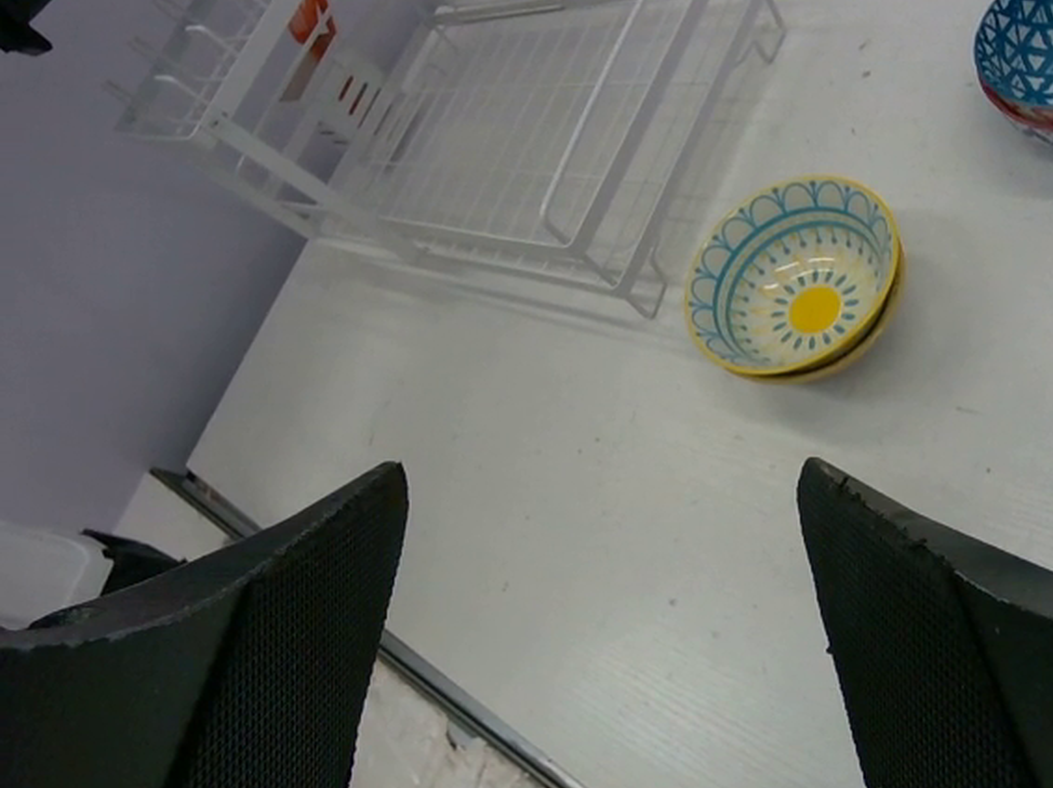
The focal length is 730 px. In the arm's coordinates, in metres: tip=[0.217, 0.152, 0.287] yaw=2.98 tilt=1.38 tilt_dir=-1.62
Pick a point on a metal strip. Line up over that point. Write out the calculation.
Metal strip: pixel (473, 716)
Where the gripper would land: (903, 624)
Gap right in the picture: about -0.268 m
Gap up in the picture: about -0.037 m
Picture right, in the arm's axes = (cos(yaw), sin(yaw)) = (cos(2.98), sin(2.98)) = (-0.987, 0.161)
Picture up, in the arm's axes = (-sin(yaw), cos(yaw)) = (-0.161, -0.987)
Move = gap right * picture right + gap up * picture up = -0.268 * (-0.987, 0.161) + (-0.037) * (-0.161, -0.987) = (0.270, -0.007) m
New position = tip + move = (0.217, 0.152) + (0.270, -0.007) = (0.487, 0.145) m
Length of the move = sqrt(0.270^2 + (-0.007)^2) = 0.270 m
Lined up before the move (within 0.02 m)? 0.270 >= 0.02, so no
